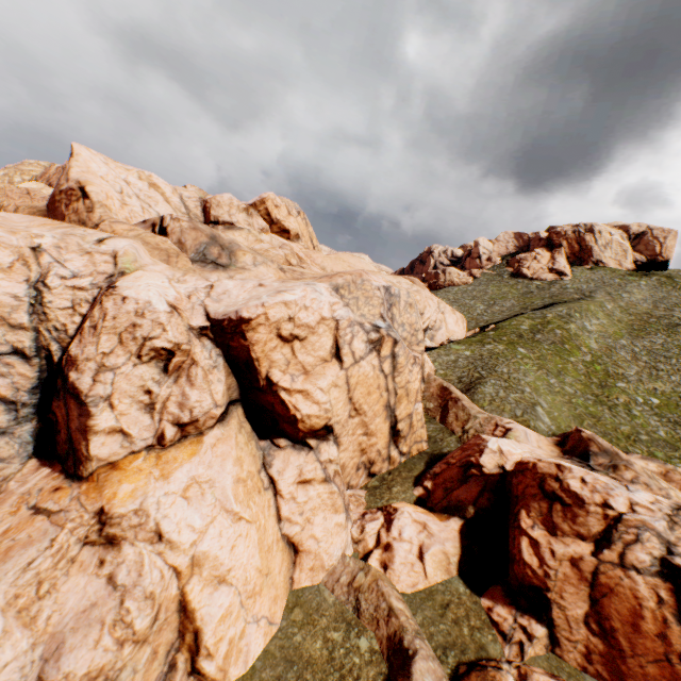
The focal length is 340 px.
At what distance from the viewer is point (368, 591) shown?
17.3 m

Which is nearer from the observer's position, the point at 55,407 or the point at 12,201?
the point at 55,407

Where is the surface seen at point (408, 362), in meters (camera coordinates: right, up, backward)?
(5.28, -1.71, -26.62)

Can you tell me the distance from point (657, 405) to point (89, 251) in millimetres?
55729

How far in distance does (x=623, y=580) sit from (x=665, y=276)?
85652 mm

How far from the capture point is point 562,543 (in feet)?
56.1

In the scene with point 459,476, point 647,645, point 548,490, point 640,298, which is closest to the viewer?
point 647,645

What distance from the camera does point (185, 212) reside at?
39.5 m

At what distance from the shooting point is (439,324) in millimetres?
49875

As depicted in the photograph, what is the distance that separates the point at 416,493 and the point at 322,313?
48.5 feet

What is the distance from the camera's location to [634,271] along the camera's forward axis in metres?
77.3

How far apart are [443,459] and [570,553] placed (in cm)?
1157

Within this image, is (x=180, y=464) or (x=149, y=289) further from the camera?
(x=149, y=289)

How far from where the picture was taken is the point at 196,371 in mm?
19141

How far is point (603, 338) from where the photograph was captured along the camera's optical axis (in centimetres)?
5012

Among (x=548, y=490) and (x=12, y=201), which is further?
(x=12, y=201)

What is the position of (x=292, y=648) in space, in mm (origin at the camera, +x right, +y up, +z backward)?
(-2136, -13592, -15023)

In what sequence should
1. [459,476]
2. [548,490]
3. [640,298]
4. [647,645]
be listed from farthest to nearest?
[640,298] → [459,476] → [548,490] → [647,645]

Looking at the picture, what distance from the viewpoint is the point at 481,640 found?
15695 mm

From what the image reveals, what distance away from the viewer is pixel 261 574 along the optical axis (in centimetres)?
1641

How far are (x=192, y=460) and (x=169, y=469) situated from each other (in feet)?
3.50

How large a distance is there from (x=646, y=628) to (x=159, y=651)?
19693mm

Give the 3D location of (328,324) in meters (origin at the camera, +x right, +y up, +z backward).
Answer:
(-0.80, 1.08, -22.38)
